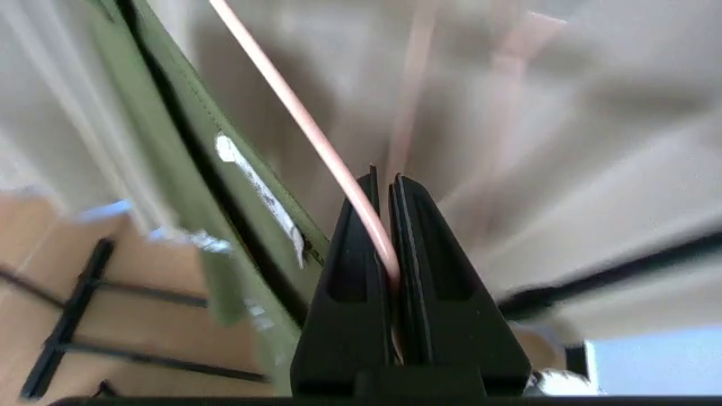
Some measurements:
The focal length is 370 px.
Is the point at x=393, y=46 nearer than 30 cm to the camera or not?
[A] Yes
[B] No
[B] No
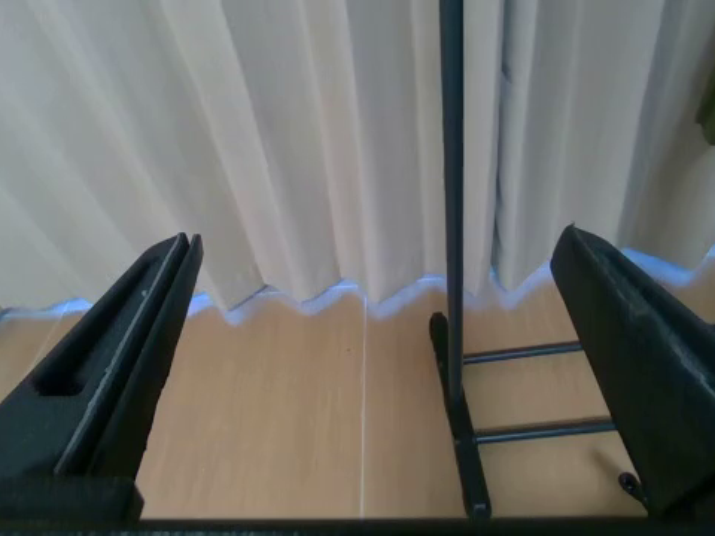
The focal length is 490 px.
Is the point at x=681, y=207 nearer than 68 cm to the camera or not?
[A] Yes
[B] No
[B] No
